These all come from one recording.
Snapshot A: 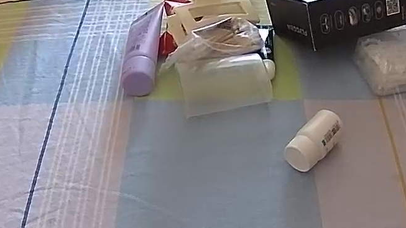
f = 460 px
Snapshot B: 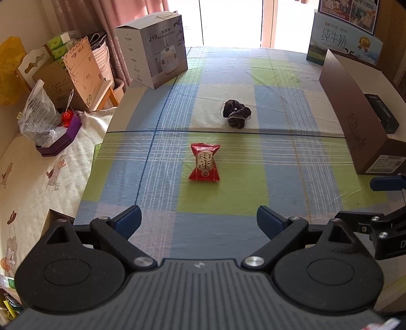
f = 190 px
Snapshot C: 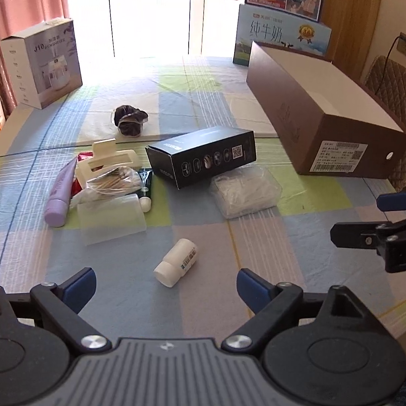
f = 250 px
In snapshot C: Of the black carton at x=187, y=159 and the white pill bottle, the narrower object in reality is the white pill bottle.
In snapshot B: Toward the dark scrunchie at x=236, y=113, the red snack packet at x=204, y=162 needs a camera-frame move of 61mm right, 92mm up and 38mm forward.
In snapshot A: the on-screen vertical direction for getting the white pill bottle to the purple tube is up
